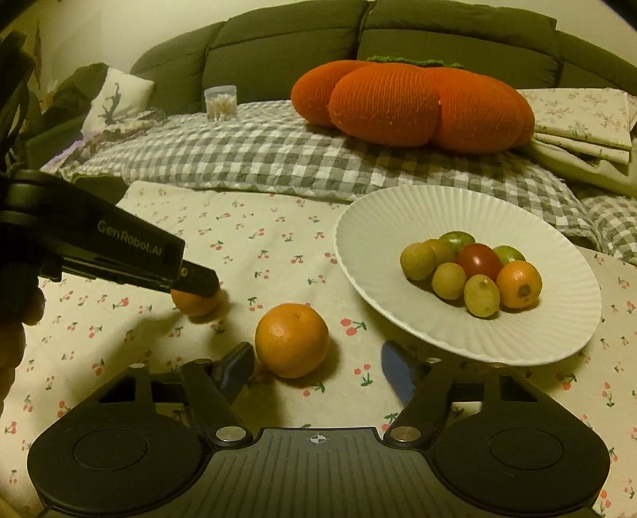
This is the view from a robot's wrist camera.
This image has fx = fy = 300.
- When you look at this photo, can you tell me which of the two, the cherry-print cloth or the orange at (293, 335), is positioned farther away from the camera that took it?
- the cherry-print cloth
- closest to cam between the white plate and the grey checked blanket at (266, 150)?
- the white plate
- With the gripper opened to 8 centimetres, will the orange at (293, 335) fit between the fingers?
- yep
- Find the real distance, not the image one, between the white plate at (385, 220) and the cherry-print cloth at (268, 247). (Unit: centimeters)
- 10.6 centimetres
